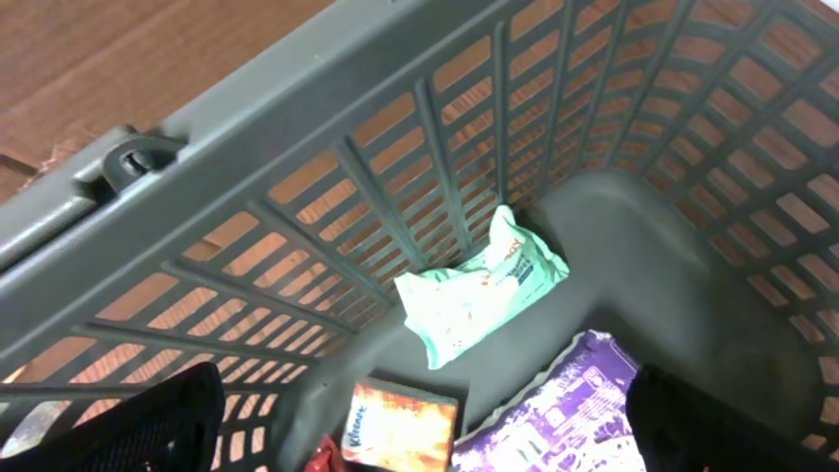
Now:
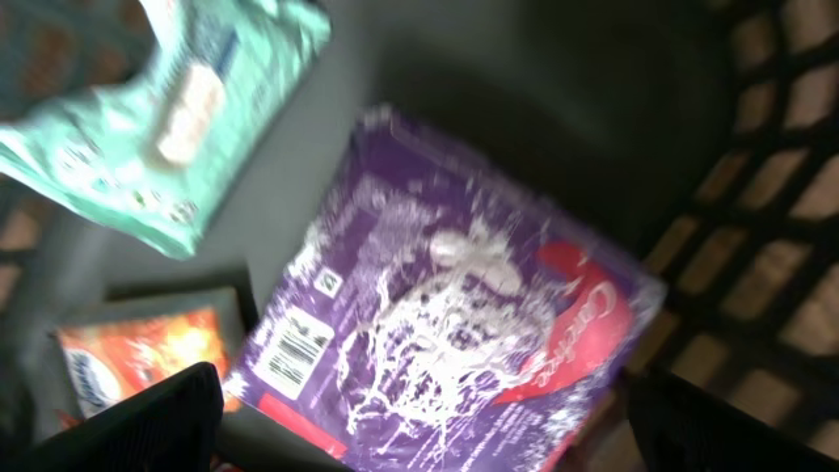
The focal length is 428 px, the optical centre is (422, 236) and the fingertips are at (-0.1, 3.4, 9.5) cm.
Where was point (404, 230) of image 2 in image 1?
[609, 403]
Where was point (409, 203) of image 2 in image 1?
[615, 389]
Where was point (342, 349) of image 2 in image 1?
[552, 461]
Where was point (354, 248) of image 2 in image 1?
[577, 403]
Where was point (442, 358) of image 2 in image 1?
out of view
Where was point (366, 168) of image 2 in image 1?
[594, 360]
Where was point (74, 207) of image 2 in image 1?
[408, 320]
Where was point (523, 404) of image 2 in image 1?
out of view
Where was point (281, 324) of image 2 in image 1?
[517, 431]
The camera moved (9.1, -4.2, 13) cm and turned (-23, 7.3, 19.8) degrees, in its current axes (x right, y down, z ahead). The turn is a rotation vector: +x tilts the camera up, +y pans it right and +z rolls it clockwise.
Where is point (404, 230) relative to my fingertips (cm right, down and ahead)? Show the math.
Same point in image 1: (609, 403)
Lens distortion: small
With the camera's turn undone = (609, 403) rotated by (23, -7.3, -19.8) degrees = (554, 166)
Parallax in x = 554 − 404 = 150 px
Pixels from centre = 554 − 422 = 132 px
Depth = (focal length × move right − pixels from centre × move ahead) ÷ parallax = (428 × 9.1 − 132 × 13) ÷ 150 = (3894.8 − 1716) ÷ 150 = 2178.8 ÷ 150 = 14.5 cm
Right of the camera = (x − centre x) × depth ÷ focal length = (404 − 422) × 14.5 ÷ 428 = -0.6 cm
Down from the camera = (y − centre y) × depth ÷ focal length = (230 − 236) × 14.5 ÷ 428 = -0.2 cm
From the fingertips = (right, down, depth) − fingertips = (-0.6, -0.2, 14.5) − (-0.1, 3.4, 9.5) = (-0.5, -3.6, 5.0) cm
Would the fingertips close on that exact spot? no
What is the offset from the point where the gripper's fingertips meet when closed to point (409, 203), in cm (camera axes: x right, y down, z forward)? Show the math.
Same point in image 1: (615, 389)
Lens distortion: small
With the camera's turn undone = (615, 389) rotated by (23, -7.3, -19.8) degrees = (557, 152)
Parallax in x = 557 − 409 = 148 px
Pixels from centre = 557 − 422 = 135 px
Depth = (focal length × move right − pixels from centre × move ahead) ÷ parallax = (428 × 9.1 − 135 × 13) ÷ 148 = (3894.8 − 1755) ÷ 148 = 2139.8 ÷ 148 = 14.5 cm
Right of the camera = (x − centre x) × depth ÷ focal length = (409 − 422) × 14.5 ÷ 428 = -0.4 cm
Down from the camera = (y − centre y) × depth ÷ focal length = (203 − 236) × 14.5 ÷ 428 = -1.1 cm
From the fingertips = (right, down, depth) − fingertips = (-0.4, -1.1, 14.5) − (-0.1, 3.4, 9.5) = (-0.3, -4.5, 5.0) cm
Would the fingertips close on that exact spot? no
